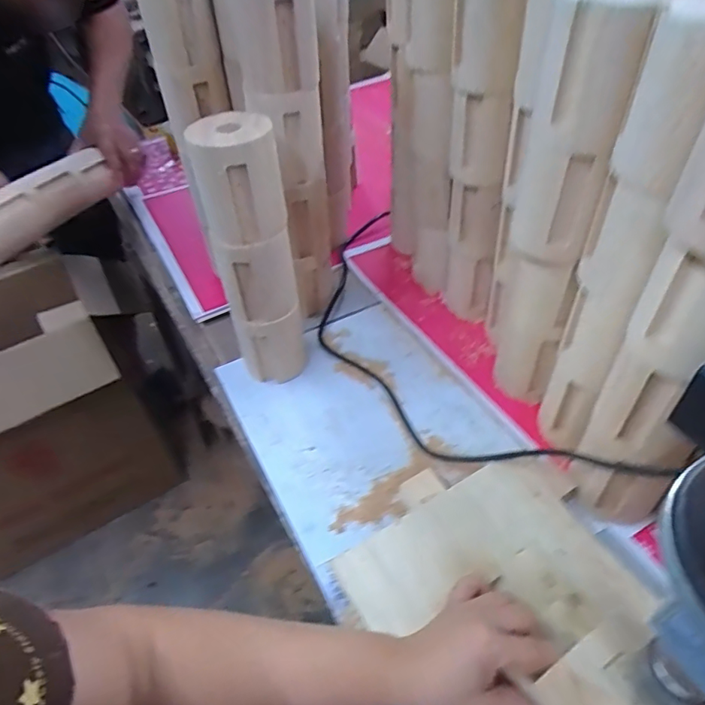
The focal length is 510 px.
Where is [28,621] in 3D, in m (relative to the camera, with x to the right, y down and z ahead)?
(-0.166, 0.138, 0.262)

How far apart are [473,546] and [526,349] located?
224mm

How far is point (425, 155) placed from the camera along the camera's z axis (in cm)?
65.9

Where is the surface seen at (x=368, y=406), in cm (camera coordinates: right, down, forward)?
(1.9, 6.3, 59.7)

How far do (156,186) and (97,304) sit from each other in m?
0.299

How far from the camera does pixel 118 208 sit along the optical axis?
1009 millimetres

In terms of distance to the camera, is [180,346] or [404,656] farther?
[180,346]

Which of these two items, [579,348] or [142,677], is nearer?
[142,677]

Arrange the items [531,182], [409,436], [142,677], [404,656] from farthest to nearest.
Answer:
[409,436]
[531,182]
[404,656]
[142,677]

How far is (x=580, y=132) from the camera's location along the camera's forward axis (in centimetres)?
38.6

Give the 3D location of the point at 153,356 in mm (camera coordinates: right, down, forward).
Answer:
(-665, 14, 1707)

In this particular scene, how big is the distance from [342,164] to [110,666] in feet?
2.162

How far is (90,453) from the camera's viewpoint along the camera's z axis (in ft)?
3.684

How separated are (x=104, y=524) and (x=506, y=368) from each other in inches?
42.83

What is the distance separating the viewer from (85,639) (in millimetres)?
301

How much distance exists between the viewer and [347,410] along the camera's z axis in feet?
1.961

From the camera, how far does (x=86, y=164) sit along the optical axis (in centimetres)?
86.1

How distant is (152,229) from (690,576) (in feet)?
3.090

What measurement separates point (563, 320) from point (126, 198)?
845mm

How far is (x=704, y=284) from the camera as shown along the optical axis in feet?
1.020

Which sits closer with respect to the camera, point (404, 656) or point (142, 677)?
point (142, 677)

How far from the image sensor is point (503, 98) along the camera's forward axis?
502mm

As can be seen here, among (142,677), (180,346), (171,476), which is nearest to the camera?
(142,677)
